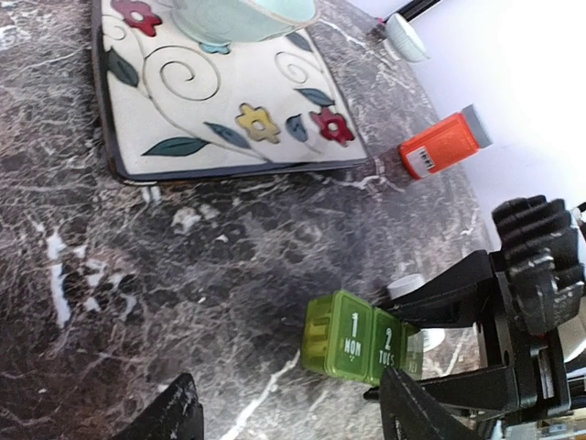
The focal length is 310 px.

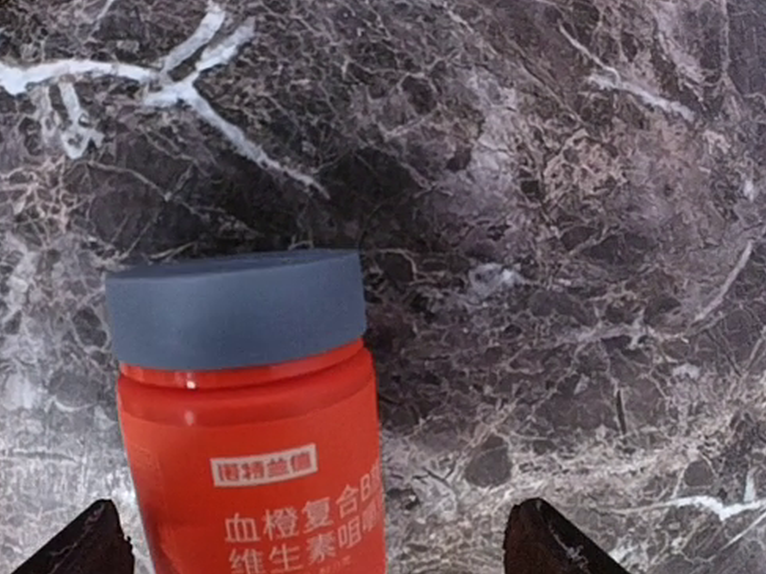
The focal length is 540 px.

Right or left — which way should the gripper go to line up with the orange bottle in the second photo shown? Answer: Left
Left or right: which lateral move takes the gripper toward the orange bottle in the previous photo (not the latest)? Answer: Right
